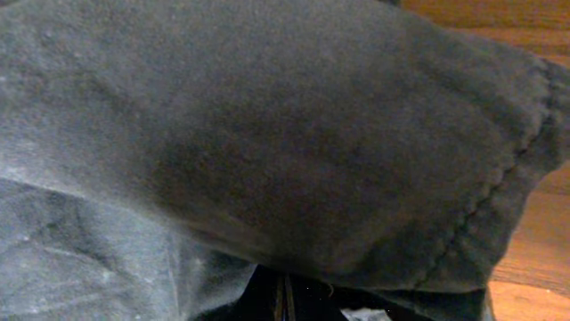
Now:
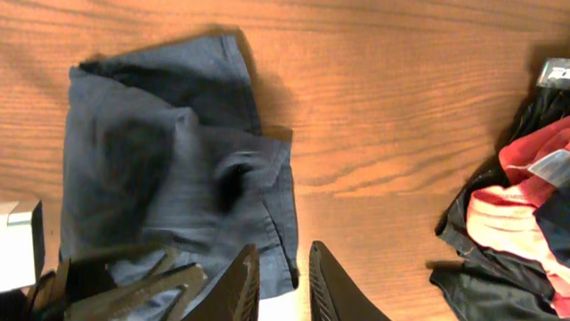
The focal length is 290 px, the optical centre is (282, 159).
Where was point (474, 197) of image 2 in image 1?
out of view
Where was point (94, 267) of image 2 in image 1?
moved
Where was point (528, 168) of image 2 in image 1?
out of view
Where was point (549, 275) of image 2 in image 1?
out of view
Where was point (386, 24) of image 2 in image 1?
out of view
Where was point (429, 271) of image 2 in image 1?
out of view
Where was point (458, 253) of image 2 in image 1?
out of view
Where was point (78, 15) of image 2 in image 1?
out of view
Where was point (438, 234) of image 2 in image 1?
out of view
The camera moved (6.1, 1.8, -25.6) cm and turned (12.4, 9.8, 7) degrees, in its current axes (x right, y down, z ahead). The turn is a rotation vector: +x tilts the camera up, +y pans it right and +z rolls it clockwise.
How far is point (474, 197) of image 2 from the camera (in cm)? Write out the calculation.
Same point in image 1: out of view, so can't triangulate
Estimated depth ~ 33.0 cm
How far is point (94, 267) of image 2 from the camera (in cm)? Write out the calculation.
Same point in image 1: it moved, so can't triangulate
Estimated depth ~ 22.2 cm
